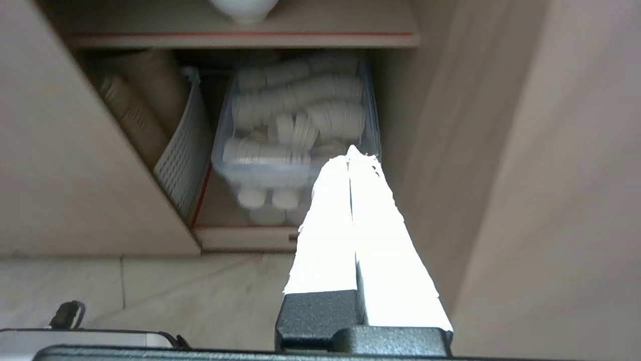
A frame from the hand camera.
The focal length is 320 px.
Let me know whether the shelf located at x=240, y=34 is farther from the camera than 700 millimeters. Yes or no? no
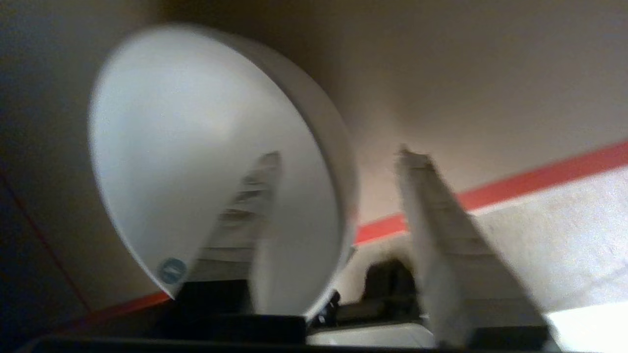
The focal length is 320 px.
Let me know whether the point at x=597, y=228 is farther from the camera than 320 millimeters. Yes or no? yes
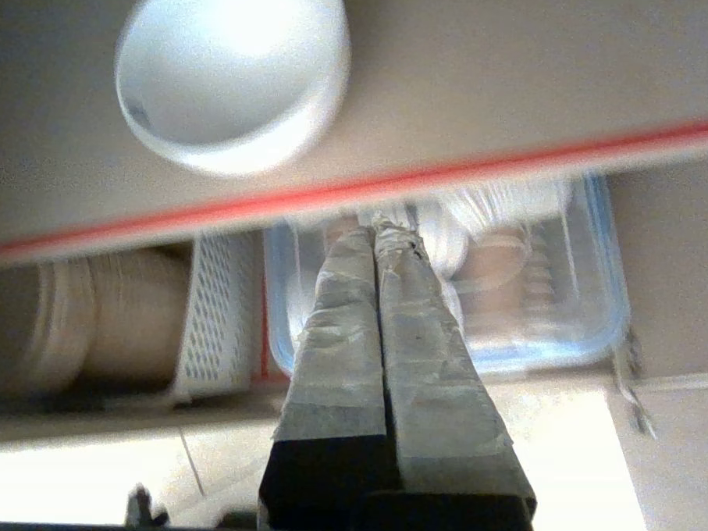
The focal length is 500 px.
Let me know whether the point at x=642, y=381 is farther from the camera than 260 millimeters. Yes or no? yes
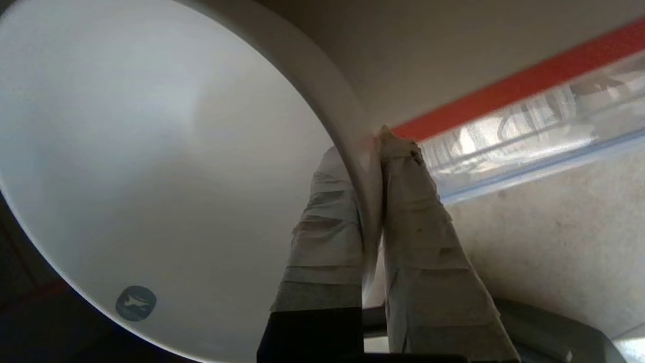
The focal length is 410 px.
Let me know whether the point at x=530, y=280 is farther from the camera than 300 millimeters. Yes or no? yes
